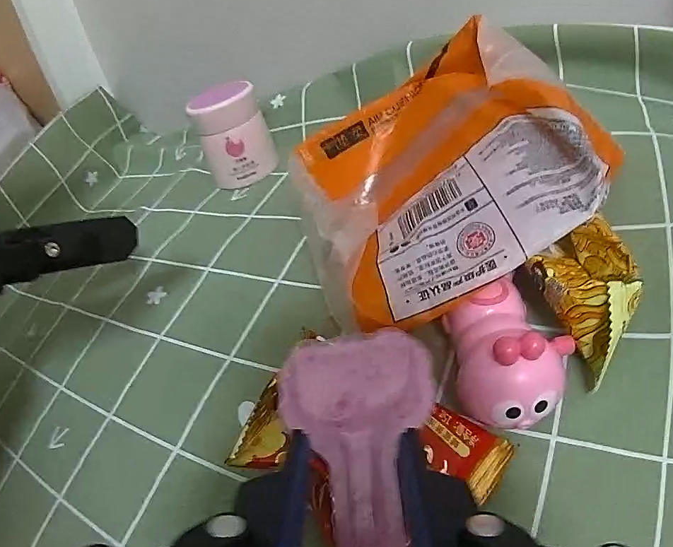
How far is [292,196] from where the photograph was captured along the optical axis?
0.908 feet

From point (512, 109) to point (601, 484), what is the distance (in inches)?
5.93

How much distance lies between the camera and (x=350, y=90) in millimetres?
292

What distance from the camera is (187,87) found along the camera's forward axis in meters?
0.362

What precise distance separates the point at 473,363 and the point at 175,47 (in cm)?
36.0

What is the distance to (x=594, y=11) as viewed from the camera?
7.75 inches

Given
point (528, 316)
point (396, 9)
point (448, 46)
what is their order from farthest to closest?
point (396, 9)
point (448, 46)
point (528, 316)

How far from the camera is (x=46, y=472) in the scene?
6.40 inches

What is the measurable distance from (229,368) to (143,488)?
0.066 m

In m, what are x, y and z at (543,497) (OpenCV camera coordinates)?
(0.069, 0.072, 0.119)

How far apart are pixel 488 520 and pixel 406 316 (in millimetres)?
88

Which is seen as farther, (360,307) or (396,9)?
(396,9)

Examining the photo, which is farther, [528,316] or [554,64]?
[554,64]

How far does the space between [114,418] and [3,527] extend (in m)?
0.089

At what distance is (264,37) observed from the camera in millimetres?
303

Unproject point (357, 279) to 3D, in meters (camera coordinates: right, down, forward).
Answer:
(0.008, 0.002, 0.166)

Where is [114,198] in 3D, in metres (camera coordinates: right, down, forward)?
(-0.195, -0.071, 0.351)

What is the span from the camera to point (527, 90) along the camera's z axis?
16.0cm

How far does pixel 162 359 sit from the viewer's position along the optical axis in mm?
201

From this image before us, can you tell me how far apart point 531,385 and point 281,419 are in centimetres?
7.8

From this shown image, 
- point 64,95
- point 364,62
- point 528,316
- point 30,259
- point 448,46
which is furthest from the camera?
point 64,95

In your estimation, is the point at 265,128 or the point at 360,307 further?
the point at 265,128

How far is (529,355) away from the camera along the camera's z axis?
12.1 centimetres
